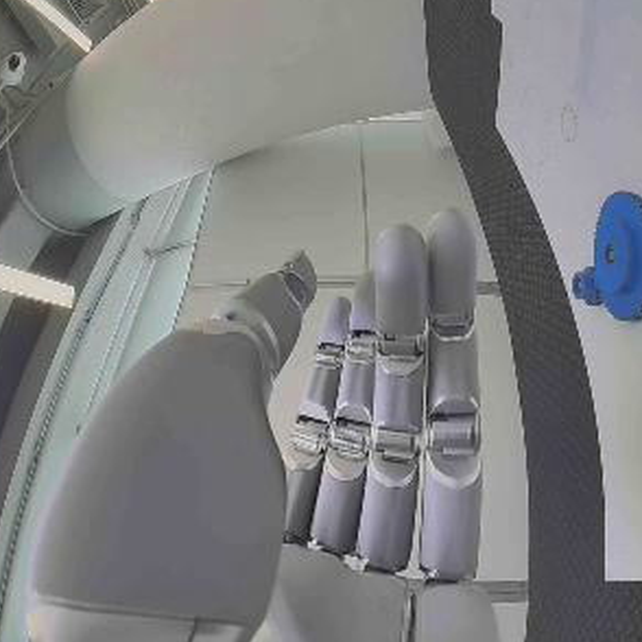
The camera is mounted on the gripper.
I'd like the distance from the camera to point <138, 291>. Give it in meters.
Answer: It's about 1.727 meters away.
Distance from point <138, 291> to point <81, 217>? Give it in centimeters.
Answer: Best guess: 54.6 centimeters.
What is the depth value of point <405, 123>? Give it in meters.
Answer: 1.492 meters.
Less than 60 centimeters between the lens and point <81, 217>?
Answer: No.
